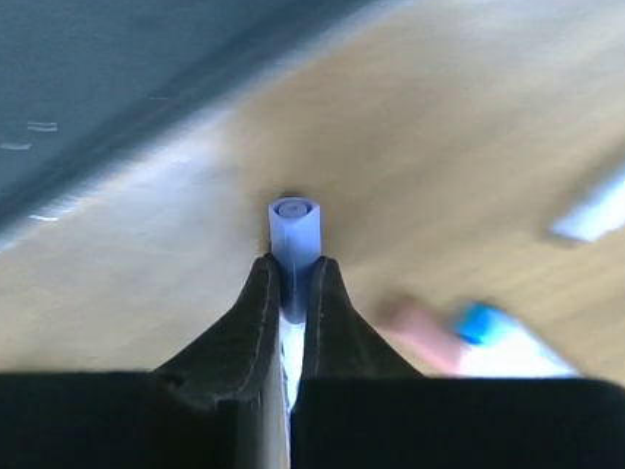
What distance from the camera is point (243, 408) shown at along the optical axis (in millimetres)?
63

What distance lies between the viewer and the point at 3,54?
127 millimetres

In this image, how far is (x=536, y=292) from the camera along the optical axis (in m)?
0.17

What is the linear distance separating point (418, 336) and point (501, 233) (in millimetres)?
37

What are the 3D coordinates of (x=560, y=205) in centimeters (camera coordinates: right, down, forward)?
(6.6, -0.8, 15.0)

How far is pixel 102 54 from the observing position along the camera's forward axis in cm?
12.7

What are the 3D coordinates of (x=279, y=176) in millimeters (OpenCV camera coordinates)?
(-8, -15, 144)

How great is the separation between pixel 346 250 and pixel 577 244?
0.06m

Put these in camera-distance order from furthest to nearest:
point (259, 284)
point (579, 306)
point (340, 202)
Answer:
point (579, 306) → point (340, 202) → point (259, 284)

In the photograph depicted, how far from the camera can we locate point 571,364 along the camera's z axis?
7.20 inches

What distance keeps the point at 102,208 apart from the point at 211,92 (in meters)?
0.04

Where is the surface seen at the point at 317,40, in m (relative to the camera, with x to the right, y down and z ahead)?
(0.001, -0.044, 0.126)

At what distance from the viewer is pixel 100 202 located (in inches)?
5.80

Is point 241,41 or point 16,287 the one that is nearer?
point 241,41

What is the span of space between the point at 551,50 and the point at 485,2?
0.02 meters

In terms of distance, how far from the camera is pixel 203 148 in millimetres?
140

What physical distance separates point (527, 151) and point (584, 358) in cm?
7.9

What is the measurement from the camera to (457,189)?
14.7cm

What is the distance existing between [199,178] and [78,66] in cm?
3.8

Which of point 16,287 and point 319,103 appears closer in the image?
point 319,103

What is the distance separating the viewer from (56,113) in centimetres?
13.5

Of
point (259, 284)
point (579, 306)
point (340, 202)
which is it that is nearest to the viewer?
point (259, 284)

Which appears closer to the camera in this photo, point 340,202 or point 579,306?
point 340,202
